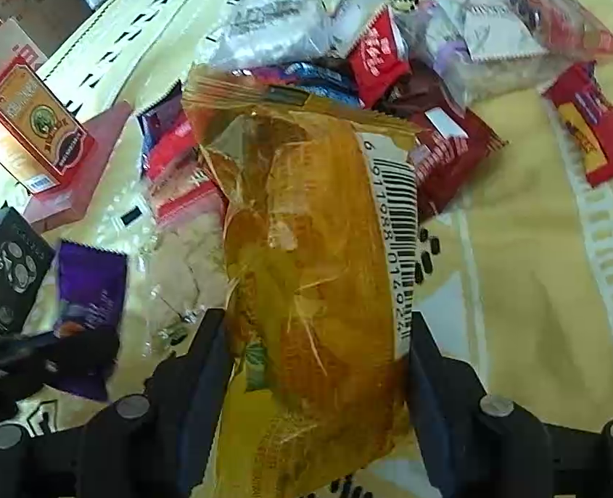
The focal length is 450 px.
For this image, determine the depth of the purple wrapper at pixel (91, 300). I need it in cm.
about 19.5 centimetres
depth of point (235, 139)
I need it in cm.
about 9.4 centimetres
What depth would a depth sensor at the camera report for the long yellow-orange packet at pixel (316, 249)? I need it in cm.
about 9.2 centimetres
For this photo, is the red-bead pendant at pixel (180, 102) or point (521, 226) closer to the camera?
I don't see the red-bead pendant anywhere in the frame.
